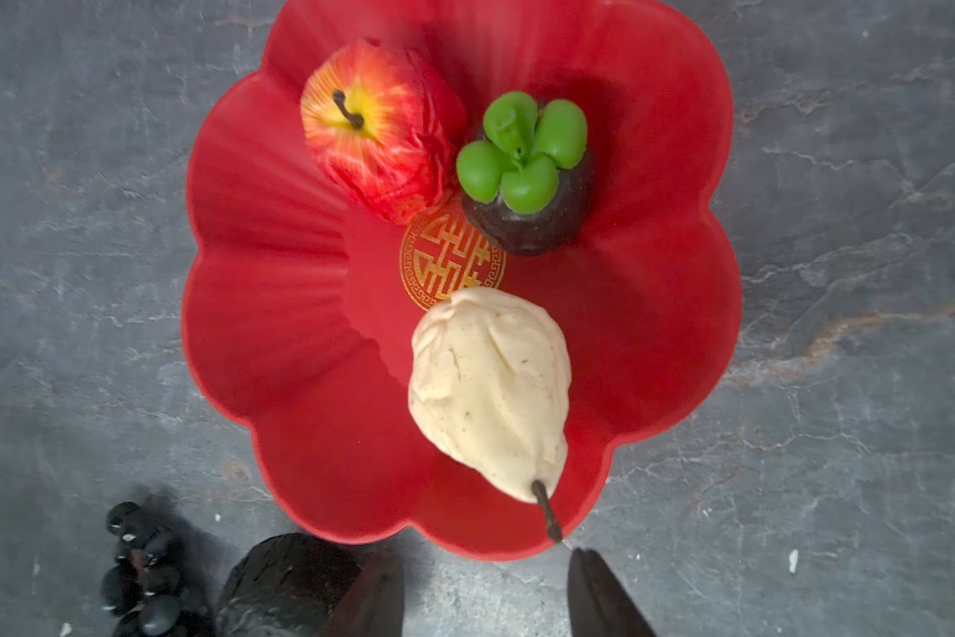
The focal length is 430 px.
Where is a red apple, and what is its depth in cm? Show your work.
Pixel: (377, 127)
Edges: (339, 184), (431, 69)
Apparent size = √((431 − 339)² + (184 − 69)²) = 147 px
Physical size ≈ 5.8 cm
Distance from the camera = focal length × physical size ÷ apparent size = 430 × 5.8 ÷ 147 = 17.0 cm
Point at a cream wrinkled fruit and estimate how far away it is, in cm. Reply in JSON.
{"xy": [491, 384], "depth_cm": 14.6}
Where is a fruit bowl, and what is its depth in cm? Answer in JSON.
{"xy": [254, 211], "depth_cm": 22.7}
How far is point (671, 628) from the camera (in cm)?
19.3
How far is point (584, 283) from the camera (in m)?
0.21
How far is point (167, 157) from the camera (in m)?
0.29
